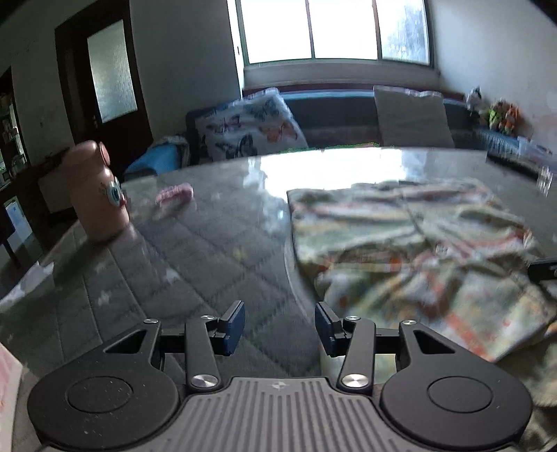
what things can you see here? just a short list a crumpled cloth, a patterned surface, windows, a black gripper
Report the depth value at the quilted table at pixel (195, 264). 271 millimeters
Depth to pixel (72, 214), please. 2067 millimeters
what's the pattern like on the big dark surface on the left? it has a grid of diamond shapes with small light marks where the lines meet.
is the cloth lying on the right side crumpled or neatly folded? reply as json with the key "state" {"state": "crumpled"}
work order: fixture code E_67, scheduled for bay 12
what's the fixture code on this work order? E_67
